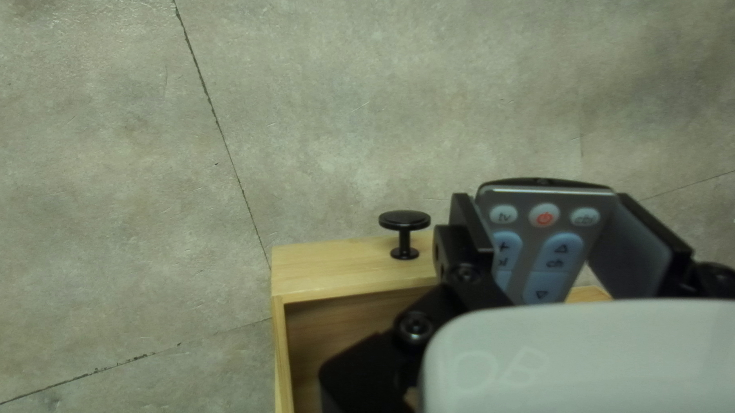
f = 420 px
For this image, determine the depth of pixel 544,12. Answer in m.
0.35

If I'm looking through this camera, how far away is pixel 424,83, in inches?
13

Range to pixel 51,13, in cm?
28

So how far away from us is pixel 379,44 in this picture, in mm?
326

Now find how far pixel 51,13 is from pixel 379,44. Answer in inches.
9

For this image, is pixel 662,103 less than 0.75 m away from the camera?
yes

